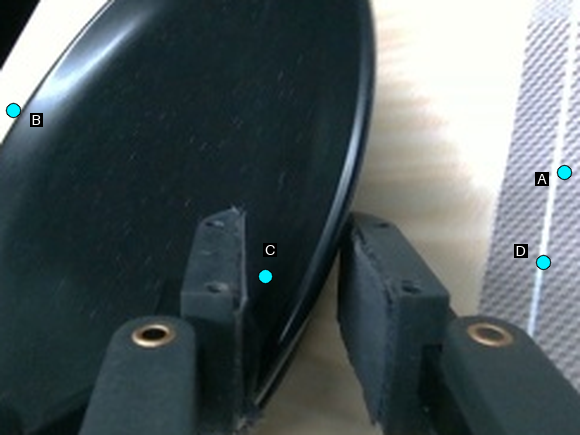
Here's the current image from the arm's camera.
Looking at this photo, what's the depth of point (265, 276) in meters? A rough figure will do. 0.11 m
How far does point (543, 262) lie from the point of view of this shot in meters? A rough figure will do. 0.13 m
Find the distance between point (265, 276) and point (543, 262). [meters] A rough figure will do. 0.07 m
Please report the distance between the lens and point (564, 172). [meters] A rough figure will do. 0.14 m
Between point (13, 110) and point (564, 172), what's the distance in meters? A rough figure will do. 0.38 m
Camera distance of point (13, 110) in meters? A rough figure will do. 0.38 m
